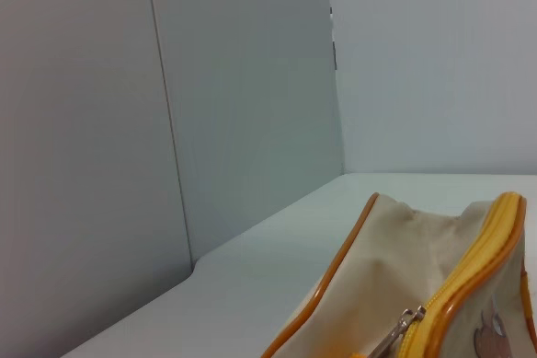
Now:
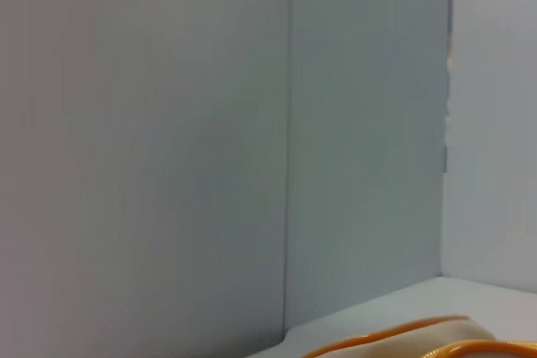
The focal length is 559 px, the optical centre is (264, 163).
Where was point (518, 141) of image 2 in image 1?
[401, 26]
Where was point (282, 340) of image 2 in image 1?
[192, 270]
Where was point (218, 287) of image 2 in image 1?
[109, 233]
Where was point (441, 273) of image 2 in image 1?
[345, 171]
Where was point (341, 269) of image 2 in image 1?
[244, 187]
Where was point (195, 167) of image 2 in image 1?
[52, 107]
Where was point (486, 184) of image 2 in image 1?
[377, 75]
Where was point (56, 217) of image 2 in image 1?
out of view
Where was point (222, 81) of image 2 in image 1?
[64, 0]
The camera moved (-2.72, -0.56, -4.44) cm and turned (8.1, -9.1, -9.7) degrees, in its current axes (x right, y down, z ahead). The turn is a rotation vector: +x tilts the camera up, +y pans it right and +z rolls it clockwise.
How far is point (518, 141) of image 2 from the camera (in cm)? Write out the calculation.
Match in image 1: (401, 26)
Lens distortion: small
Corrected for the turn = (401, 26) rotated by (-8.1, 9.1, 9.7) degrees = (511, 135)
Parallax in x = 511 - 518 = -7 px, too small to triangulate
Estimated depth ~ 85.8 cm
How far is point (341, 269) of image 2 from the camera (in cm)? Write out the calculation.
Match in image 1: (244, 187)
Lens distortion: small
Corrected for the turn = (244, 187) rotated by (-8.1, 9.1, 9.7) degrees = (323, 271)
Parallax in x = 323 - 341 = -18 px
Pixels from centre = 323 - 264 = 59 px
Depth = (focal length * move right - pixels from centre * move ahead) / parallax = (559 * (-2.72) - 59 * (-4.44)) / (-18) = (-1520.48 - (-261.96)) / (-18) = -1258.52 / (-18) = 69.9 cm
